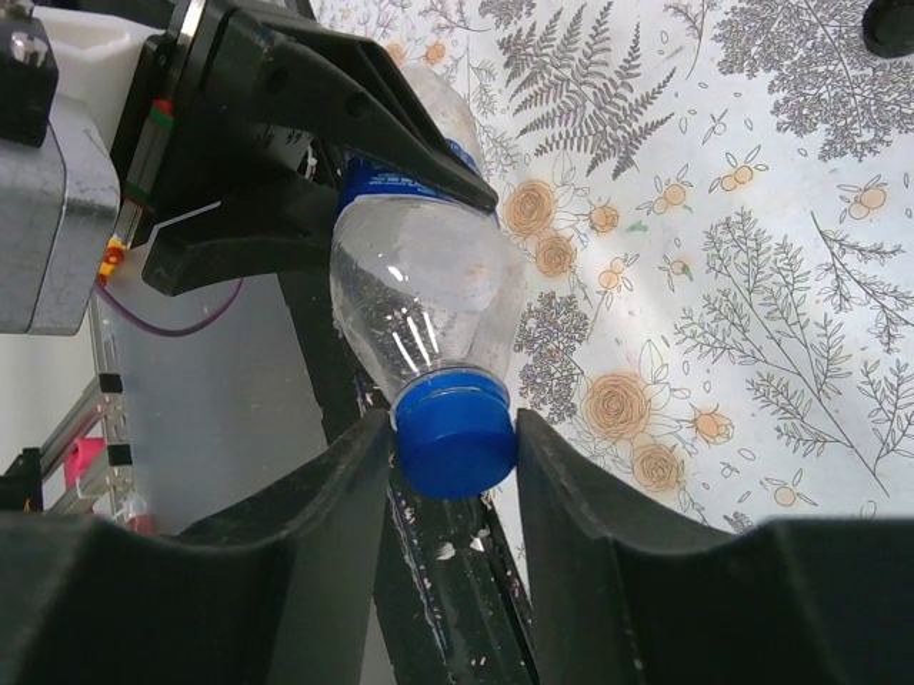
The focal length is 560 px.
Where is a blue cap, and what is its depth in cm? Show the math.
Pixel: (454, 431)
Opposite edges: (444, 372), (466, 496)
Apparent size = √((466 - 444)² + (496 - 372)²) = 126 px
Actual size ≈ 3.2 cm
Distance = focal length · actual size / apparent size = 560 · 3.2 / 126 = 14.2 cm
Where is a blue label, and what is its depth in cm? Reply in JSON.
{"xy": [366, 177], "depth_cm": 19.6}
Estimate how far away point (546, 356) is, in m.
0.37
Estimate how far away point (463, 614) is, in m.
0.39
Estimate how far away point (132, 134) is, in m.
0.15
